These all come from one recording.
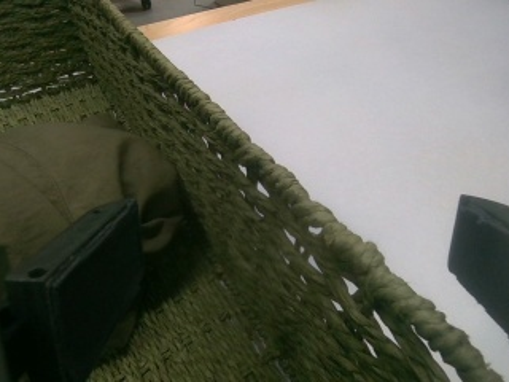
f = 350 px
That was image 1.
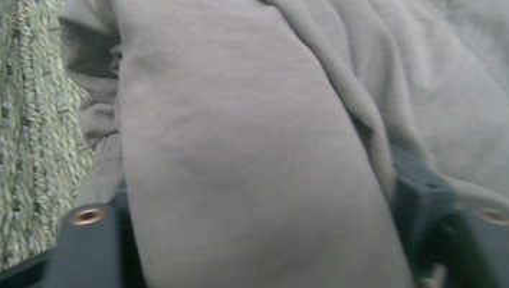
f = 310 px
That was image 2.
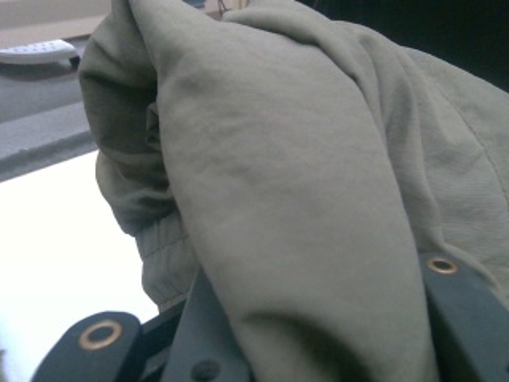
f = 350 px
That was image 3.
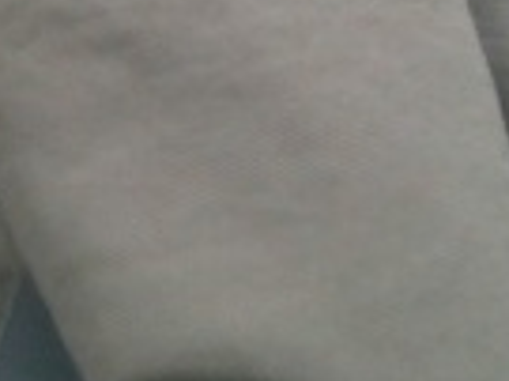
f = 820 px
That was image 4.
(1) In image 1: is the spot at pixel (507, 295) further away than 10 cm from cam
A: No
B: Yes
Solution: A
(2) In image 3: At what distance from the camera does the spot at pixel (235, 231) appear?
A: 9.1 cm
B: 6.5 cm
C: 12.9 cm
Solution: B
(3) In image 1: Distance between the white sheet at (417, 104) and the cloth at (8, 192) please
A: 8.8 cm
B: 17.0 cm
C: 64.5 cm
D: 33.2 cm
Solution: D
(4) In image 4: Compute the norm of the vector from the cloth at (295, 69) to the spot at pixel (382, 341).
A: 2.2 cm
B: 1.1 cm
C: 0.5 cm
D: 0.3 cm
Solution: A
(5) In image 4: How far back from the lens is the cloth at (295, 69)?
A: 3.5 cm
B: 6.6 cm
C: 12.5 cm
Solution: B
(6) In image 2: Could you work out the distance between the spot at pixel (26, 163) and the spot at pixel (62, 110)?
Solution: 3.4 cm
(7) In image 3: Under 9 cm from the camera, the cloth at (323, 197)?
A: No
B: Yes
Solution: B
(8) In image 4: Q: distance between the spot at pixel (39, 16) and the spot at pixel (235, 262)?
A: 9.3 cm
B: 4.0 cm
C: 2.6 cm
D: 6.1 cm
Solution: C
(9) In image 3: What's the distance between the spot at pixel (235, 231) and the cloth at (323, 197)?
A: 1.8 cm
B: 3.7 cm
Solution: A
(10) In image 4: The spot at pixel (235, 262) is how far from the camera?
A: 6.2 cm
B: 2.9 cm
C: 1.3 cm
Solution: A
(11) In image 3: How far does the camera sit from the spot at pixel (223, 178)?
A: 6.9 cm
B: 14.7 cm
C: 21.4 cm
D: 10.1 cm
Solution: A
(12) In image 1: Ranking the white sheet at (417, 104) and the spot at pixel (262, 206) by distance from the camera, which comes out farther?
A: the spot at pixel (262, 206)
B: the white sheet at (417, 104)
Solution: B
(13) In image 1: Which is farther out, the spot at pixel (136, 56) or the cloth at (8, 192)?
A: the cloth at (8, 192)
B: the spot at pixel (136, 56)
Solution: B
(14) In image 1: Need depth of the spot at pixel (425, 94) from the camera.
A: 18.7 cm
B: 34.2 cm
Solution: B
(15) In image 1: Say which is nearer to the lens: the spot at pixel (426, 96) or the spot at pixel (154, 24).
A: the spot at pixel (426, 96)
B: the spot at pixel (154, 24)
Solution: A
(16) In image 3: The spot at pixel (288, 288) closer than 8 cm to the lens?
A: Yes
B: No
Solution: A
